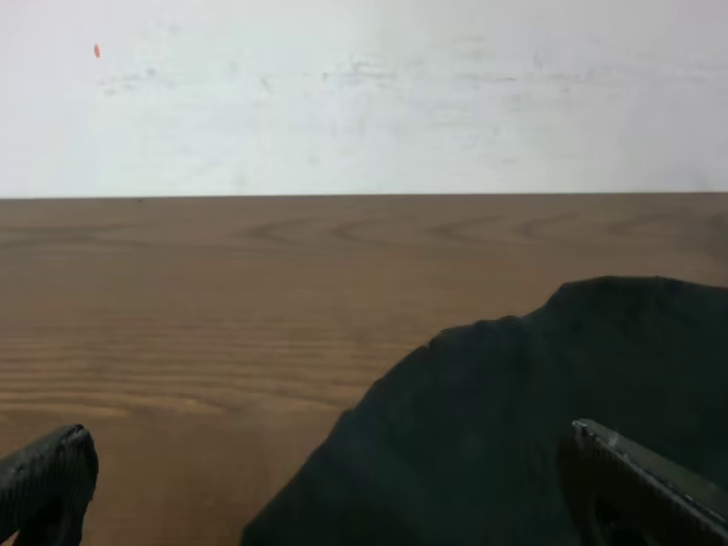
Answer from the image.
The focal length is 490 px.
Relative to my gripper, is the black garment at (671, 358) on the left or the right?
Answer: right
Depth estimate for the black garment, please. In cm, please.
Answer: 34.8
